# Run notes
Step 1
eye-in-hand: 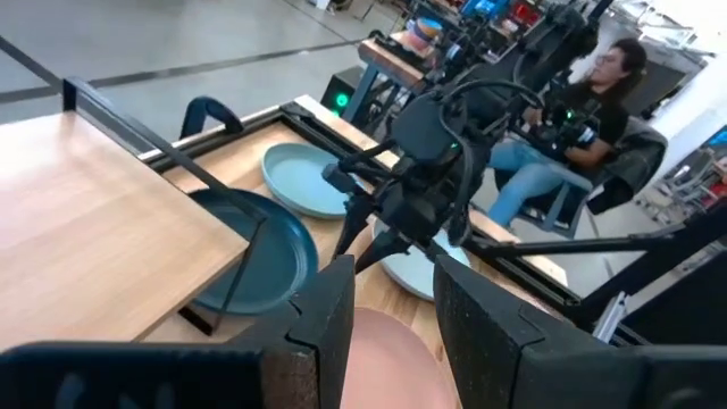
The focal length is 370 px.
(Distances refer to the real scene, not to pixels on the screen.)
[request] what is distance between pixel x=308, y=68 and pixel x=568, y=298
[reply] 3.30 metres
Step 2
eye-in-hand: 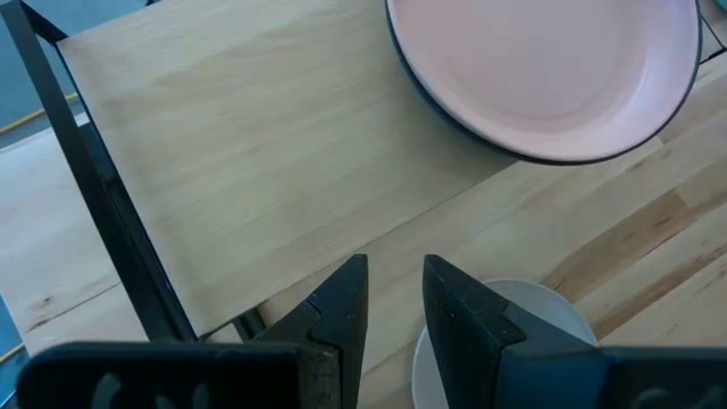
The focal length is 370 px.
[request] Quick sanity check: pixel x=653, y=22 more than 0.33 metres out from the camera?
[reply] nope
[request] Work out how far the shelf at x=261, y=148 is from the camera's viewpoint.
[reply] 0.22 metres
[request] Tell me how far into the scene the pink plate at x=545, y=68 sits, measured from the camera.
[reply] 0.23 metres
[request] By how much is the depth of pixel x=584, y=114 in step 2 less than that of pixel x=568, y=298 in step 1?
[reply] 0.52 metres
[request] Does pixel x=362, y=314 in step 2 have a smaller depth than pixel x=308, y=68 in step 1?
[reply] yep
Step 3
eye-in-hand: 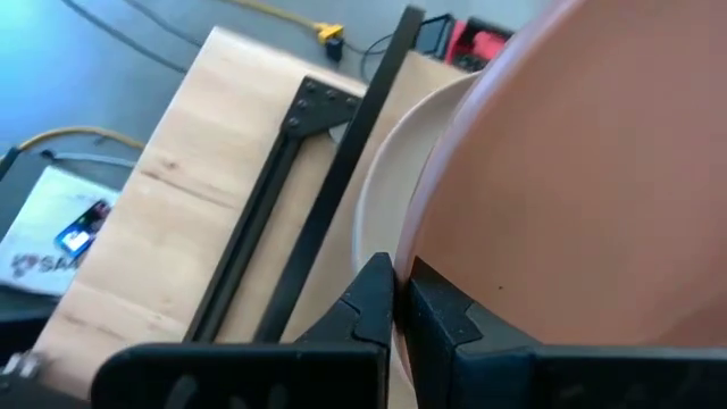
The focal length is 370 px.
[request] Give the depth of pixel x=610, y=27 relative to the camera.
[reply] 0.09 metres
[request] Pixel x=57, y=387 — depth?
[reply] 0.30 metres
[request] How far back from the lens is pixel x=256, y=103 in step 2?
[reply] 0.23 metres
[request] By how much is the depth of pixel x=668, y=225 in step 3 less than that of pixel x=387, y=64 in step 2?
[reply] 0.11 metres
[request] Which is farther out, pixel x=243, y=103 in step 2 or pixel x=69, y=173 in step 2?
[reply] pixel x=69, y=173 in step 2
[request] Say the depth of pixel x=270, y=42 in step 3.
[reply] 1.35 metres
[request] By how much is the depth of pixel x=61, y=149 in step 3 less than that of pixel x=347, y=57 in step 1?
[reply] 3.22 metres
